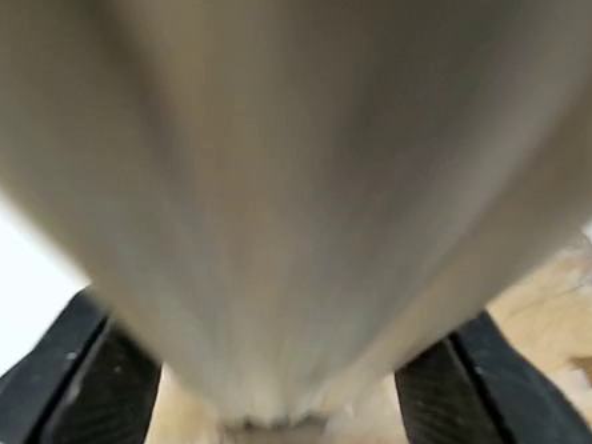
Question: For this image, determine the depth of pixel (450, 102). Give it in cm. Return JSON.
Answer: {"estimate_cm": 4.2}

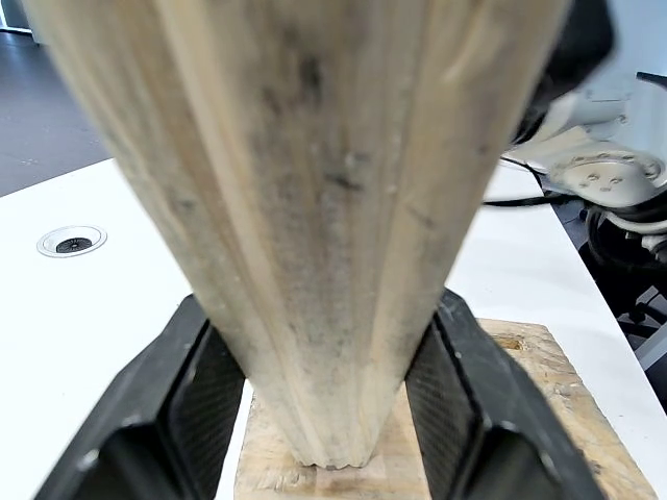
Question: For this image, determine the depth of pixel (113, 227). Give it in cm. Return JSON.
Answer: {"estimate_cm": 31.9}

